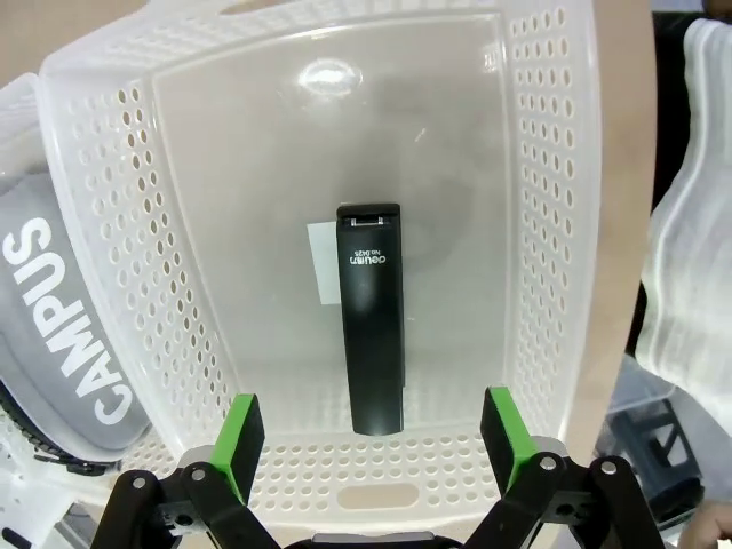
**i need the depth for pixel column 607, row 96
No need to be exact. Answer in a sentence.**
In this image, the depth of pixel column 607, row 96 is roughly 0.18 m.

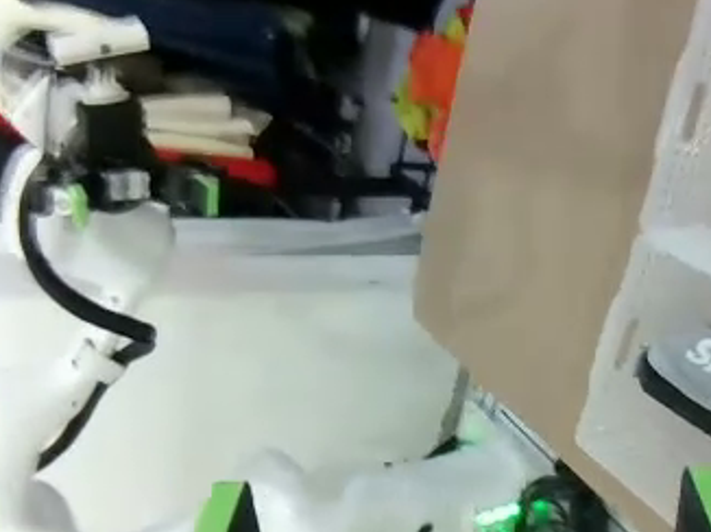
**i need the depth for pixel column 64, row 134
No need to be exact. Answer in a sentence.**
In this image, the depth of pixel column 64, row 134 is roughly 0.64 m.

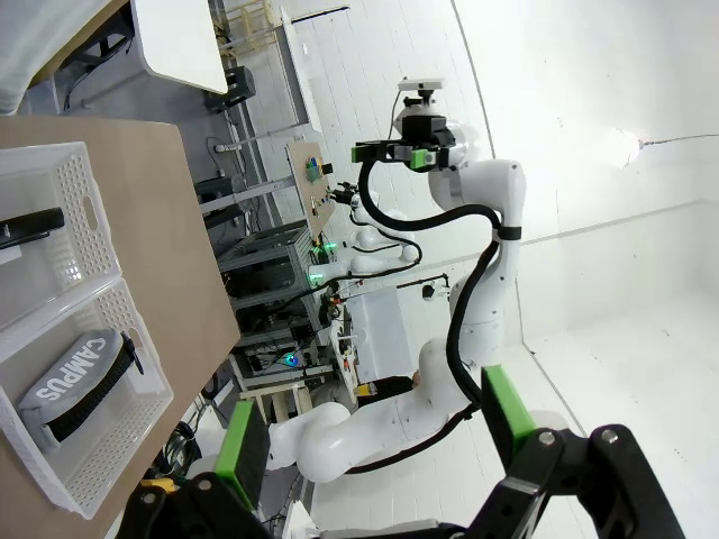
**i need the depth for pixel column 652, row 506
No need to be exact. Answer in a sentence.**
In this image, the depth of pixel column 652, row 506 is roughly 0.06 m.

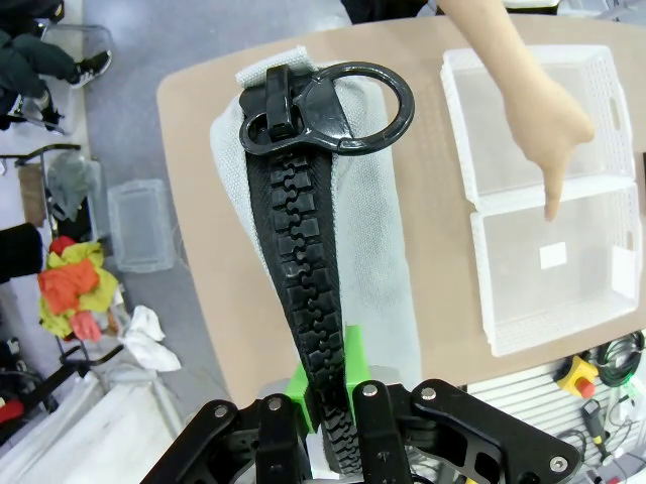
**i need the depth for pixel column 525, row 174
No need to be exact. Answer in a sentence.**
In this image, the depth of pixel column 525, row 174 is roughly 0.49 m.

